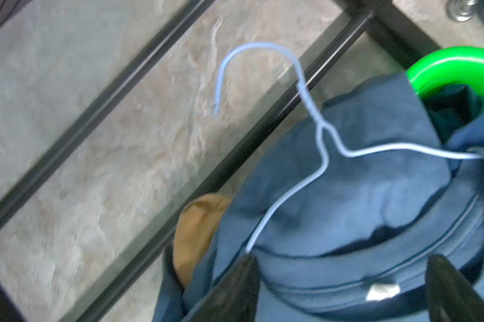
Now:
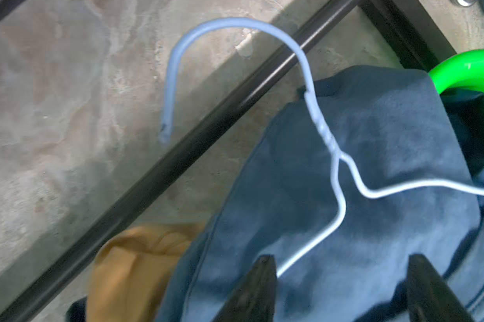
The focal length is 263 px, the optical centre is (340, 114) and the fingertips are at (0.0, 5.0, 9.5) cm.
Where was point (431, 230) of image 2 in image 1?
[396, 180]
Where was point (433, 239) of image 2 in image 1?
[399, 187]
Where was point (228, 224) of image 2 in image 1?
[255, 176]
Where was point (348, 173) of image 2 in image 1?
[330, 138]
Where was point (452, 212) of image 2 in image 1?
[419, 170]
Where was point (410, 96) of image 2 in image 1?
[388, 89]
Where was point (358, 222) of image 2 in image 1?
[339, 173]
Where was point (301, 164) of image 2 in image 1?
[309, 143]
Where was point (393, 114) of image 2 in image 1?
[374, 102]
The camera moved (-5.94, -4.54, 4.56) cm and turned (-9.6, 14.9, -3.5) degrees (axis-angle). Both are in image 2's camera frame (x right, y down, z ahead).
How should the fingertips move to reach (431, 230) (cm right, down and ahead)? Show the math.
In image 1: (396, 180)
Lens distortion: small
Without the rotation = (396, 180) rotated by (9.6, -14.9, 3.5) degrees = (323, 135)
Shift in x = 323 - 431 = -108 px
Pixels from centre = 323 - 340 = -17 px
Depth = (focal length × move right - pixels from centre × move ahead) / shift = (263 × (-5.94) - (-17) × 4.56) / (-108) = (-1562.22 - (-77.52)) / (-108) = -1484.7 / (-108) = 13.7 cm
Right of the camera ≈ 4.7 cm
Down from the camera ≈ 5.7 cm
Offset = (right, down, depth) - fingertips = (4.7, 5.7, 13.7) - (0.0, 5.0, 9.5) = (4.7, 0.7, 4.2) cm
Between the fingers? no
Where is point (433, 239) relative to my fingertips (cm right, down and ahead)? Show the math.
In image 1: (399, 187)
Lens distortion: small
Without the rotation = (399, 187) rotated by (9.6, -14.9, 3.5) degrees = (326, 141)
Shift in x = 326 - 433 = -107 px
Pixels from centre = 326 - 340 = -14 px
Depth = (focal length × move right - pixels from centre × move ahead) / shift = (263 × (-5.94) - (-14) × 4.56) / (-107) = (-1562.22 - (-63.84)) / (-107) = -1498.38 / (-107) = 14.0 cm
Right of the camera ≈ 5.0 cm
Down from the camera ≈ 6.2 cm
Offset = (right, down, depth) - fingertips = (5.0, 6.2, 14.0) - (0.0, 5.0, 9.5) = (5.0, 1.2, 4.5) cm
Between the fingers? no
